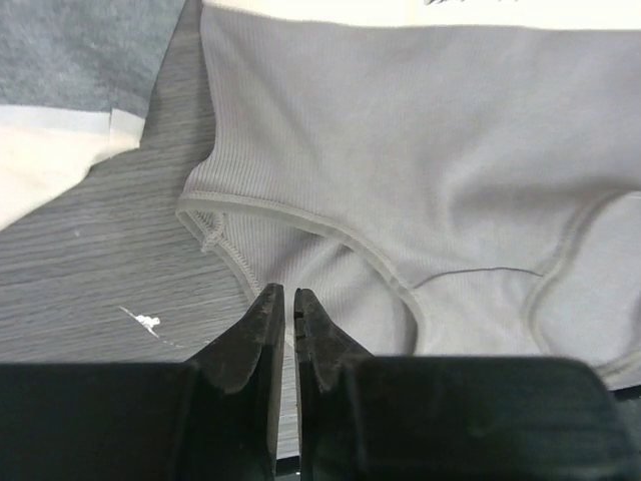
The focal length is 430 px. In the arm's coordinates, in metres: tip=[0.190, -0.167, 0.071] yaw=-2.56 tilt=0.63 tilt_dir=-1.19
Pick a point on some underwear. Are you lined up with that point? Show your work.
Underwear: at (458, 174)
Spot straight below the gripper: (270, 247)
Offset right in the picture ~ 0.091 m
Offset up in the picture ~ 0.035 m
Picture right, in the arm's axes = (cos(yaw), sin(yaw)) = (cos(-2.56), sin(-2.56)) = (-0.836, -0.549)
Picture up, in the arm's axes = (-sin(yaw), cos(yaw)) = (0.549, -0.836)
Move = offset right * picture right + offset up * picture up = 0.091 * (-0.836, -0.549) + 0.035 * (0.549, -0.836) = (-0.057, -0.079) m
Goal = tip + move = (0.190, -0.167) + (-0.057, -0.079) = (0.133, -0.246) m
Length of the move = sqrt((-0.057)**2 + (-0.079)**2) = 0.097 m
Lined up (within 0.02 m)? 0.097 >= 0.02, so no
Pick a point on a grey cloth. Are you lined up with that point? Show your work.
Grey cloth: at (65, 54)
Spot straight below the gripper: (270, 247)
Offset right in the picture ~ -0.078 m
Offset up in the picture ~ 0.083 m
Picture right, in the arm's axes = (cos(yaw), sin(yaw)) = (cos(-2.56), sin(-2.56)) = (-0.836, -0.549)
Picture up, in the arm's axes = (-sin(yaw), cos(yaw)) = (0.549, -0.836)
Move = offset right * picture right + offset up * picture up = -0.078 * (-0.836, -0.549) + 0.083 * (0.549, -0.836) = (0.111, -0.027) m
Goal = tip + move = (0.190, -0.167) + (0.111, -0.027) = (0.301, -0.194) m
Length of the move = sqrt(0.111**2 + (-0.027)**2) = 0.114 m
Lined up (within 0.02 m)? 0.114 >= 0.02, so no
